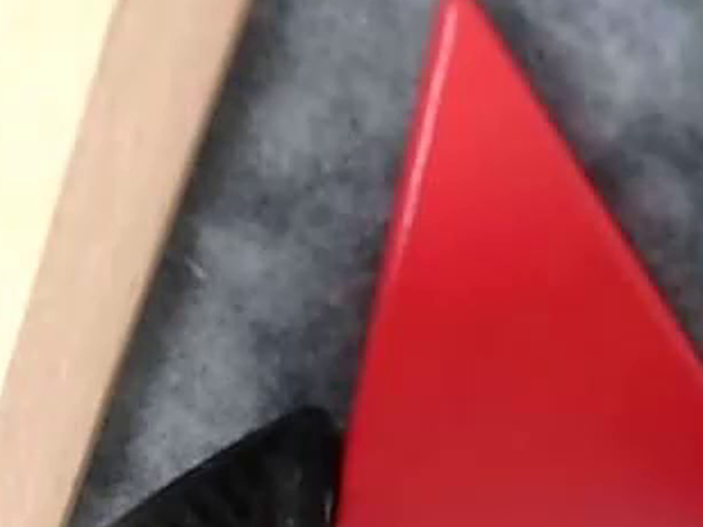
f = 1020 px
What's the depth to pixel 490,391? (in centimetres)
10.4cm
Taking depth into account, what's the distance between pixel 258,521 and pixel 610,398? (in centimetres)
3.8cm
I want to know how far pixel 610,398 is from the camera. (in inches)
4.1in
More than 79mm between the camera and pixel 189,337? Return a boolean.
true
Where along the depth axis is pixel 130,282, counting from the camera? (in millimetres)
99mm
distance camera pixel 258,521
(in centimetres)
10.2cm
